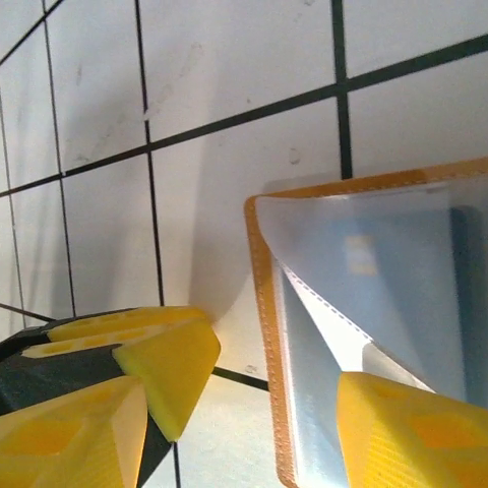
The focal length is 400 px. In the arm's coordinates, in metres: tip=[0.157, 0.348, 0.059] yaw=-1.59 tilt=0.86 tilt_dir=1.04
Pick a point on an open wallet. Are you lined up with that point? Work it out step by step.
Open wallet: at (267, 333)
Where the gripper would land if lowered straight down: (329, 354)
Error right in the picture: about -0.029 m
Error up in the picture: about -0.001 m
Picture right, in the arm's axes = (cos(yaw), sin(yaw)) = (cos(-1.59), sin(-1.59)) = (-0.019, -1.000)
Picture up, in the arm's axes = (-sin(yaw), cos(yaw)) = (1.000, -0.019)
Move = error right * picture right + error up * picture up = -0.029 * (-0.019, -1.000) + (-0.001) * (1.000, -0.019) = (0.000, 0.029) m
Target = tip + move = (0.157, 0.348) + (0.000, 0.029) = (0.157, 0.377) m
Distance to move = sqrt(0.000^2 + 0.029^2) = 0.029 m
Lined up (within 0.02 m)? 0.029 >= 0.02, so no
